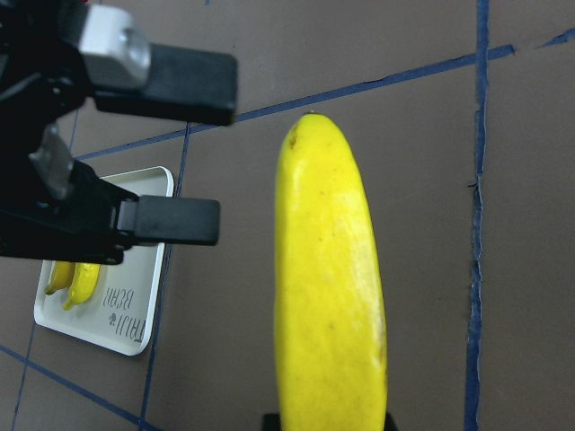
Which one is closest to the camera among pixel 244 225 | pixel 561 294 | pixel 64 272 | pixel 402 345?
pixel 561 294

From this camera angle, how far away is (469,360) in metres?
0.307

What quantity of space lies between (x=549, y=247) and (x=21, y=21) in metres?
0.322

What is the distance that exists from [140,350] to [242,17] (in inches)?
18.58

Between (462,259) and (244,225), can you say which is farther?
(244,225)

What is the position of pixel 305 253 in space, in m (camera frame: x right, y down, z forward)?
(0.005, 0.012, 0.121)

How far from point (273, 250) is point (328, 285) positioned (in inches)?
13.16

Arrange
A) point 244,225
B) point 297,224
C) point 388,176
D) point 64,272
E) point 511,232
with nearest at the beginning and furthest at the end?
point 297,224
point 511,232
point 388,176
point 244,225
point 64,272

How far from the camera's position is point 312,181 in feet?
0.424

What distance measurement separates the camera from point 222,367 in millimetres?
463

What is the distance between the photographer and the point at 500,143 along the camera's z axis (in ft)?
1.064

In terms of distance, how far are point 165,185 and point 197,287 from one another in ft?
0.561

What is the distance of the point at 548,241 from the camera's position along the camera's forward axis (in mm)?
291

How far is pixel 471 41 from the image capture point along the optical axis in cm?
35.6

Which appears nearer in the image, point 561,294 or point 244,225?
point 561,294

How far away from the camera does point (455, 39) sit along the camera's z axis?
1.199 ft

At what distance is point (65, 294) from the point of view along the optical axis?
731mm

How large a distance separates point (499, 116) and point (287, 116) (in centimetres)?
22.7

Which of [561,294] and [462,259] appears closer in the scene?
[561,294]

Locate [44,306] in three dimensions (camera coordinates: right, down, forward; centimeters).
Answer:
(-45.5, 17.3, 77.3)

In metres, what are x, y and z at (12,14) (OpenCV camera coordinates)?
(-0.087, -0.063, 0.130)

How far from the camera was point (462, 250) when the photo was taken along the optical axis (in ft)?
1.070

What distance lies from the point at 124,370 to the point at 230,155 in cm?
33.4
